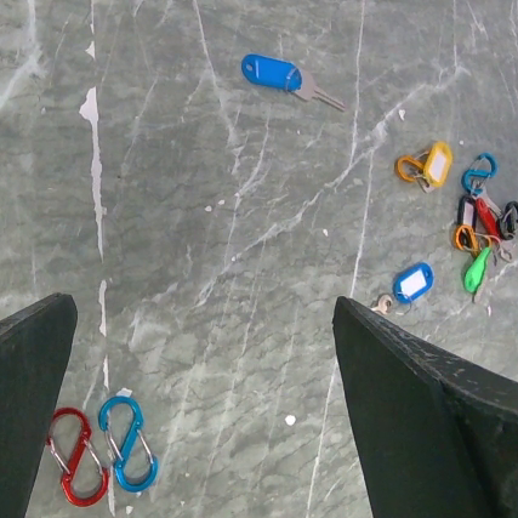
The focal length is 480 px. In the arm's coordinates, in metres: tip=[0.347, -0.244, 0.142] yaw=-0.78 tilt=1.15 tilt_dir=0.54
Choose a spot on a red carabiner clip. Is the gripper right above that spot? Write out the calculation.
Red carabiner clip: pixel (84, 438)
Going straight down, the gripper lands at: (112, 330)
Gap right in the image ≈ -0.013 m
Gap up in the image ≈ -0.055 m
Image right, in the arm's axes = (cos(yaw), sin(yaw)) = (cos(-0.78), sin(-0.78)) = (0.711, -0.703)
Image up, in the arm's axes = (-sin(yaw), cos(yaw)) = (0.703, 0.711)
Move = gap right × image right + gap up × image up = -0.013 × (0.711, -0.703) + (-0.055) × (0.703, 0.711) = (-0.048, -0.030) m
Target = tip + move = (0.347, -0.244) + (-0.048, -0.030) = (0.299, -0.274) m
Length of the move = √((-0.048)² + (-0.030)²) = 0.057 m
Lined up (within 0.02 m)? 0.057 ≥ 0.02, so no
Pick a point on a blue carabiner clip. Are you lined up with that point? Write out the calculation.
Blue carabiner clip: pixel (121, 453)
Going straight down, the gripper lands at: (112, 330)
Gap right in the image ≈ 0.007 m
Gap up in the image ≈ -0.064 m
Image right, in the arm's axes = (cos(yaw), sin(yaw)) = (cos(-0.78), sin(-0.78)) = (0.711, -0.703)
Image up, in the arm's axes = (-sin(yaw), cos(yaw)) = (0.703, 0.711)
Move = gap right × image right + gap up × image up = 0.007 × (0.711, -0.703) + (-0.064) × (0.703, 0.711) = (-0.040, -0.050) m
Target = tip + move = (0.347, -0.244) + (-0.040, -0.050) = (0.307, -0.294) m
Length of the move = √((-0.040)² + (-0.050)²) = 0.064 m
Lined up (within 0.02 m)? 0.064 ≥ 0.02, so no
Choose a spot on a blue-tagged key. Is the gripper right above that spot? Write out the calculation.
Blue-tagged key: pixel (269, 72)
Going straight down, the gripper lands at: (112, 330)
Gap right in the image ≈ 0.097 m
Gap up in the image ≈ 0.182 m
Image right, in the arm's axes = (cos(yaw), sin(yaw)) = (cos(-0.78), sin(-0.78)) = (0.711, -0.703)
Image up, in the arm's axes = (-sin(yaw), cos(yaw)) = (0.703, 0.711)
Move = gap right × image right + gap up × image up = 0.097 × (0.711, -0.703) + 0.182 × (0.703, 0.711) = (0.197, 0.061) m
Target = tip + move = (0.347, -0.244) + (0.197, 0.061) = (0.544, -0.183) m
Length of the move = √(0.197² + 0.061²) = 0.206 m
Lined up (within 0.02 m)? 0.206 ≥ 0.02, so no
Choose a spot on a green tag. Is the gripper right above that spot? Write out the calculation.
Green tag: pixel (472, 278)
Going straight down, the gripper lands at: (112, 330)
Gap right in the image ≈ 0.303 m
Gap up in the image ≈ 0.052 m
Image right, in the arm's axes = (cos(yaw), sin(yaw)) = (cos(-0.78), sin(-0.78)) = (0.711, -0.703)
Image up, in the arm's axes = (-sin(yaw), cos(yaw)) = (0.703, 0.711)
Move = gap right × image right + gap up × image up = 0.303 × (0.711, -0.703) + 0.052 × (0.703, 0.711) = (0.252, -0.176) m
Target = tip + move = (0.347, -0.244) + (0.252, -0.176) = (0.599, -0.420) m
Length of the move = √(0.252² + (-0.176)²) = 0.307 m
Lined up (within 0.02 m)? 0.307 ≥ 0.02, so no
